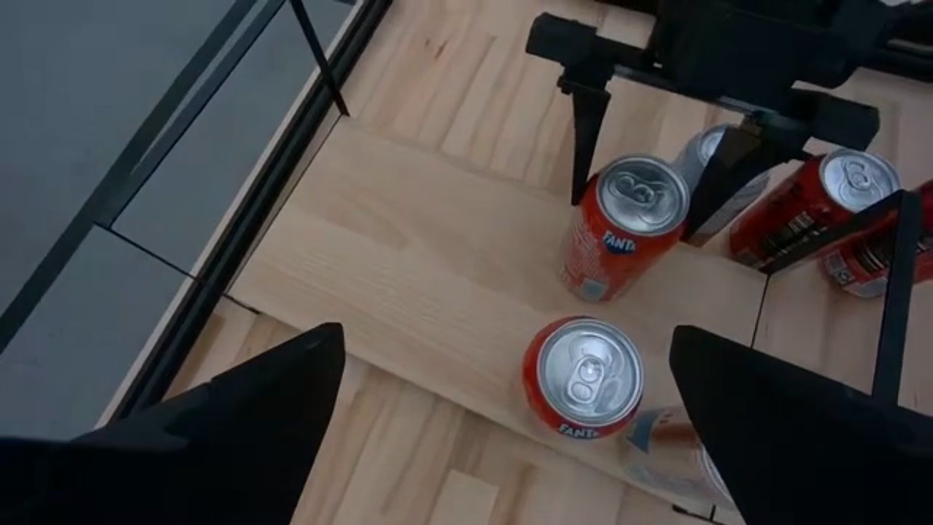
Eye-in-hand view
Q1. If you scanned the image starting at its right edge, which would you reach last, the red can @ (x=843, y=180) or the canned beverage @ (x=580, y=365)?
A1. the canned beverage

Q2. Looking from the camera, where would a wedge on the red can @ (x=843, y=180) stop it from drifting sideways into the canned beverage @ (x=580, y=365), left or right?
A2. left

Q3. If y counts upward from the bottom of the image, does min(y of the canned beverage @ (x=580, y=365), y of the red can @ (x=843, y=180)) equal the y of the canned beverage @ (x=580, y=365)?
A3. yes

